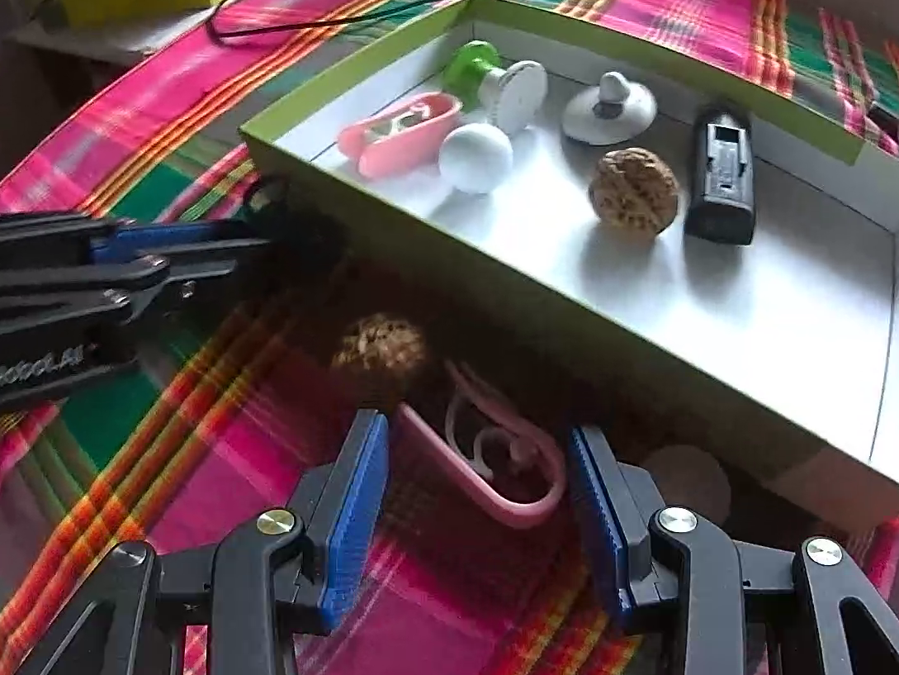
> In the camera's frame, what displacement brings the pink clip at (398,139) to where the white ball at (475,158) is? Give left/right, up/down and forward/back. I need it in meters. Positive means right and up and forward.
0.029, -0.011, -0.011
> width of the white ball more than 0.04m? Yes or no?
No
